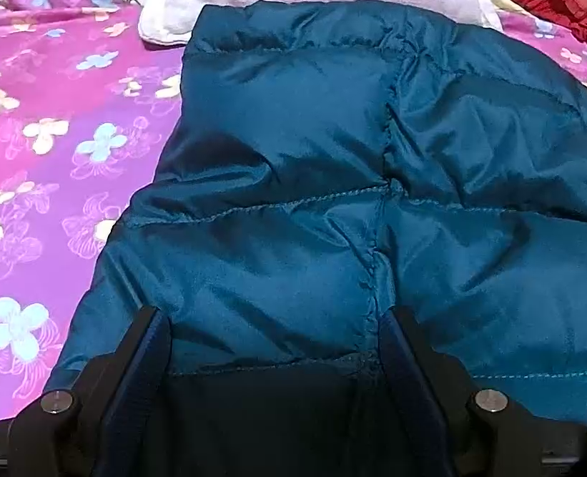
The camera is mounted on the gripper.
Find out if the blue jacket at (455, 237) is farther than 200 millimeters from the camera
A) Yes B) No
B)
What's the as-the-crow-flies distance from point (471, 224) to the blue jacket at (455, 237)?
8 millimeters.
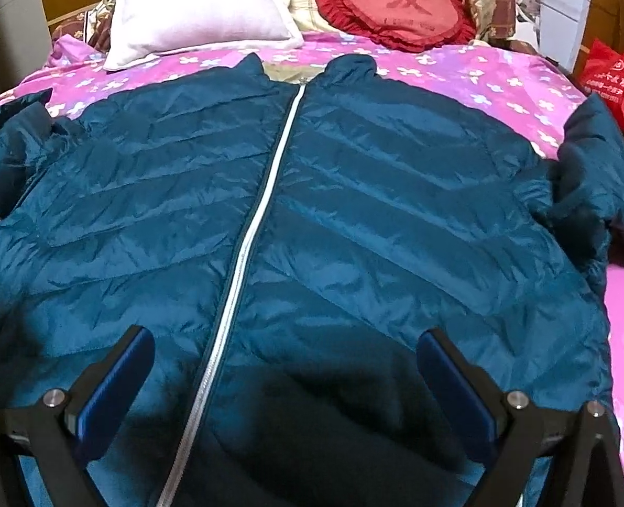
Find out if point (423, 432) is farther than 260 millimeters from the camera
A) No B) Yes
A)
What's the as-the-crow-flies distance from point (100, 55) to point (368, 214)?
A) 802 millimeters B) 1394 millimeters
A)
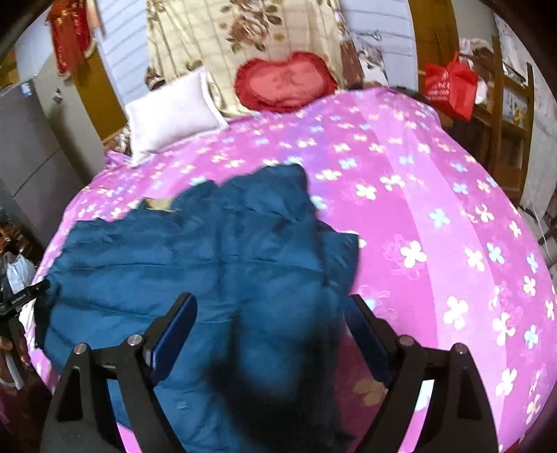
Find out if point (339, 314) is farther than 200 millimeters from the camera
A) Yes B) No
B)
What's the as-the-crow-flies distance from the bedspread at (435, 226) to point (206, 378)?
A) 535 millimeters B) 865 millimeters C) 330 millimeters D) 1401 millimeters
C)
